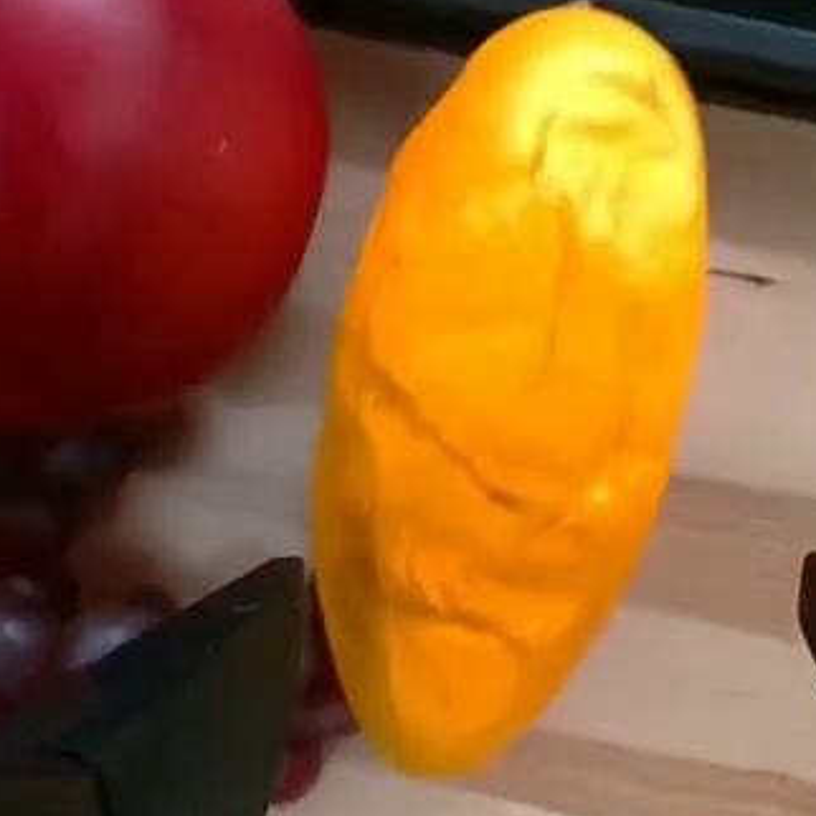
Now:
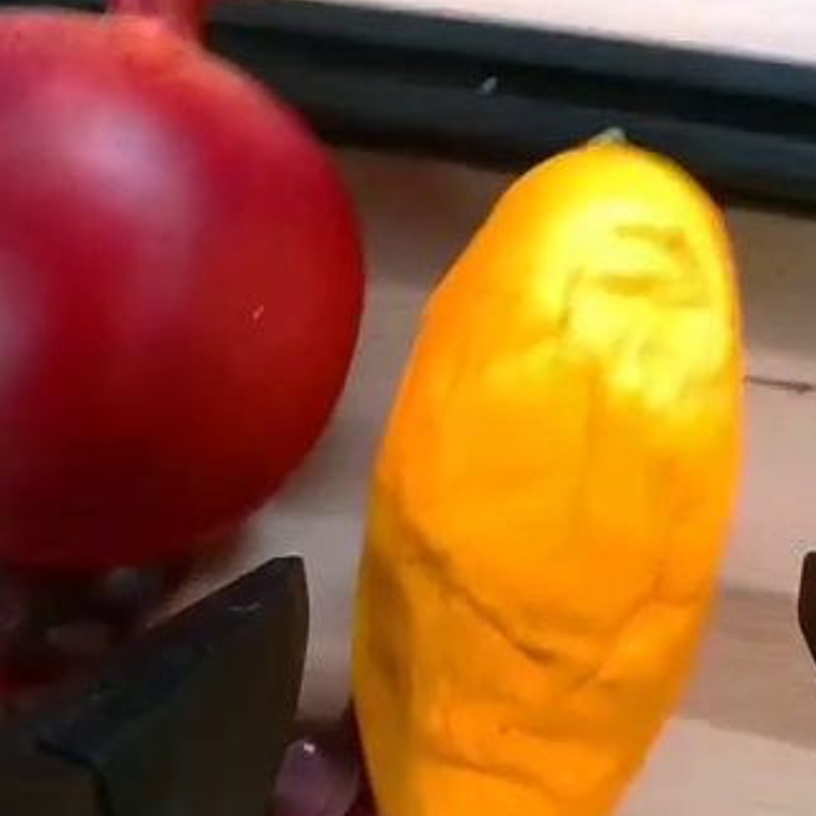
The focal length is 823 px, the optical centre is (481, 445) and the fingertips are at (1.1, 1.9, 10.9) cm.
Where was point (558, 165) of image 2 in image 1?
[534, 19]
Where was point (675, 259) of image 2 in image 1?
[646, 108]
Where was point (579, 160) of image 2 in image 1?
[554, 14]
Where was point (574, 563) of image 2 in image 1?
[543, 406]
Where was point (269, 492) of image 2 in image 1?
[229, 358]
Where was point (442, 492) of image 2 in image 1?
[411, 331]
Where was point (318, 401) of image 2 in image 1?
[279, 262]
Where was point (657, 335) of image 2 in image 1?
[628, 182]
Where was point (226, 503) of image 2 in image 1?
[185, 362]
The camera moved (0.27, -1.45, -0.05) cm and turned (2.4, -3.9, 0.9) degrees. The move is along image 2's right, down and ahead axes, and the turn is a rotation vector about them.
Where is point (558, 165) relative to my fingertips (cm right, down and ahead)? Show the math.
Same point in image 1: (534, 19)
Lens distortion: small
Without the rotation = (534, 19) rotated by (-2.4, 3.9, -0.9) degrees = (583, 58)
Parallax in y = 58 − 165 = -107 px
Pixels from centre = 58 − 445 = -387 px
Depth = (focal length × move down − pixels from centre × move ahead) / parallax = (823 × (-1.45) − (-387) × (-0.05)) / (-107) = (-1193.35 − 19.35) / (-107) = -1212.7 / (-107) = 11.3 cm
Right of the camera = (x − centre x) × depth / focal length = (558 − 481) × 11.3 / 823 = 1.1 cm
Down from the camera = (y − centre y) × depth / focal length = (165 − 445) × 11.3 / 823 = -3.8 cm
Offset = (right, down, depth) − fingertips = (1.1, -3.8, 11.3) − (1.1, 1.9, 10.9) = (0.0, -5.7, 0.4) cm
Would closing now pinch that exact spot? no
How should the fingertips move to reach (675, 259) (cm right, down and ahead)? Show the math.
Same point in image 1: (646, 108)
Lens distortion: small
Without the rotation = (646, 108) rotated by (-2.4, 3.9, -0.9) degrees = (697, 140)
Parallax in y = 140 − 259 = -119 px
Pixels from centre = 140 − 445 = -305 px
Depth = (focal length × move down − pixels from centre × move ahead) / parallax = (823 × (-1.45) − (-305) × (-0.05)) / (-119) = (-1193.35 − 15.25) / (-119) = -1208.6 / (-119) = 10.2 cm
Right of the camera = (x − centre x) × depth / focal length = (675 − 481) × 10.2 / 823 = 2.4 cm
Down from the camera = (y − centre y) × depth / focal length = (259 − 445) × 10.2 / 823 = -2.3 cm
Offset = (right, down, depth) − fingertips = (2.4, -2.3, 10.2) − (1.1, 1.9, 10.9) = (1.3, -4.2, -0.7) cm
Would closing now pinch that exact spot? no
